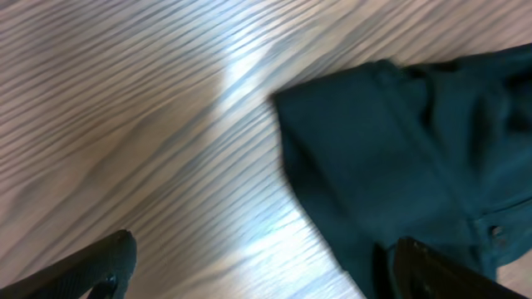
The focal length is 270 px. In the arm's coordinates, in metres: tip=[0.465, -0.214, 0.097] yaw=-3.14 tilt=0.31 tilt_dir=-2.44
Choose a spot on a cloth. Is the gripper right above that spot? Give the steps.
Cloth: at (357, 158)
Spot straight below the gripper: (230, 161)
Error right in the picture ≈ 0.073 m
Error up in the picture ≈ 0.011 m
Picture right, in the arm's axes = (cos(yaw), sin(yaw)) = (cos(-3.14), sin(-3.14)) = (-1.000, -0.002)
Picture up, in the arm's axes = (-sin(yaw), cos(yaw)) = (0.002, -1.000)
Move = error right * picture right + error up * picture up = 0.073 * (-1.000, -0.002) + 0.011 * (0.002, -1.000) = (-0.073, -0.011) m
Goal = tip + move = (0.465, -0.214) + (-0.073, -0.011) = (0.392, -0.225) m
Distance to move = sqrt((-0.073)^2 + (-0.011)^2) = 0.074 m
Lined up (within 0.02 m)? 0.074 >= 0.02, so no
